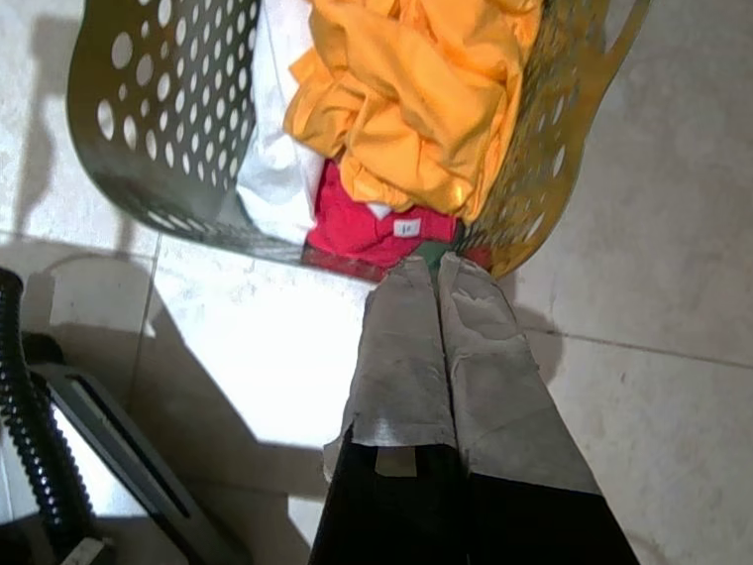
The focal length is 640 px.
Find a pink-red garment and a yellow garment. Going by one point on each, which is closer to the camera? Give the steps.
Pink-red garment: pixel (355, 236), depth ~ 60.0 cm
Yellow garment: pixel (407, 72), depth ~ 46.4 cm
Compare the depths: 46.4 < 60.0
Closer: yellow garment
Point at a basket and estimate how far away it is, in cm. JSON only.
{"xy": [161, 59], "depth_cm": 40.9}
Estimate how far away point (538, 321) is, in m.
0.642
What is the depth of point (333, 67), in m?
0.502
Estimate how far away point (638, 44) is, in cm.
64.8
